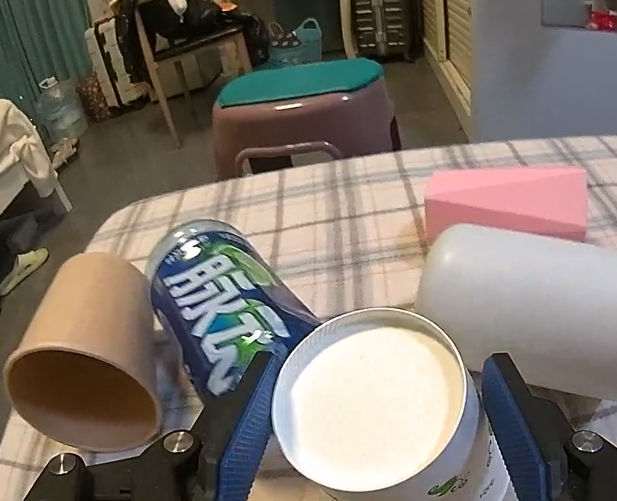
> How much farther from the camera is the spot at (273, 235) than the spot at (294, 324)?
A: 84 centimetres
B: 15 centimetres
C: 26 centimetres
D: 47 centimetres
B
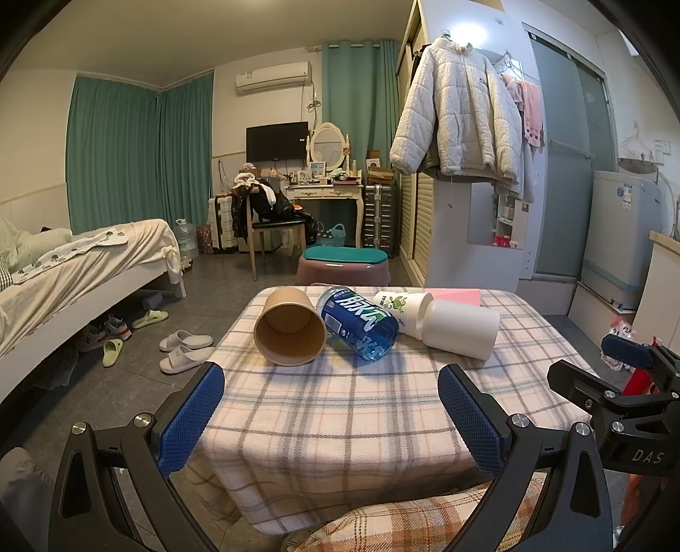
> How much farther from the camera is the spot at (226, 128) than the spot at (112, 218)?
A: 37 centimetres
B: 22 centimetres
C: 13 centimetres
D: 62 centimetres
A
